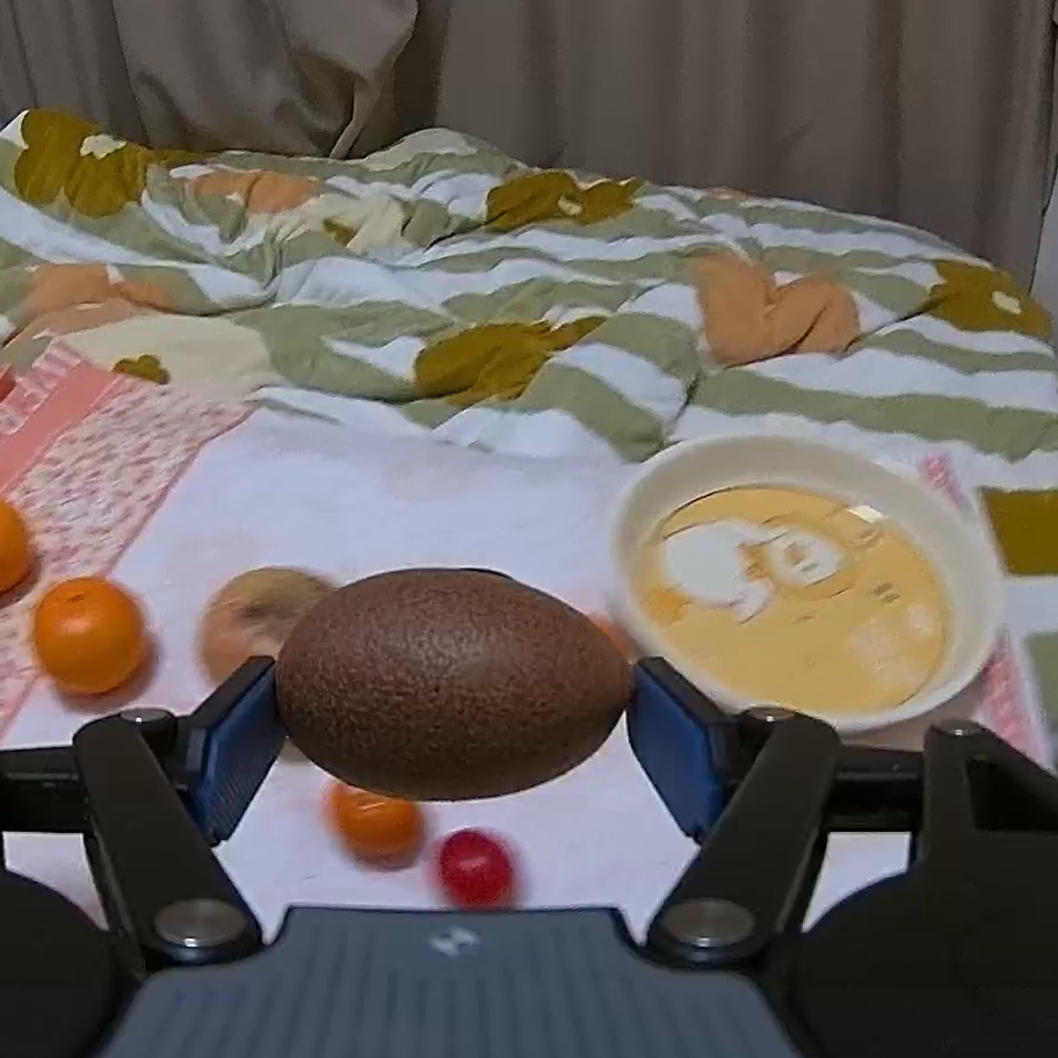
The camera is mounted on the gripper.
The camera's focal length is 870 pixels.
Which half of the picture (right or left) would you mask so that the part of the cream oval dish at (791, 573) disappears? right
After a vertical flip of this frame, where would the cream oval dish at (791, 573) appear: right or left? right
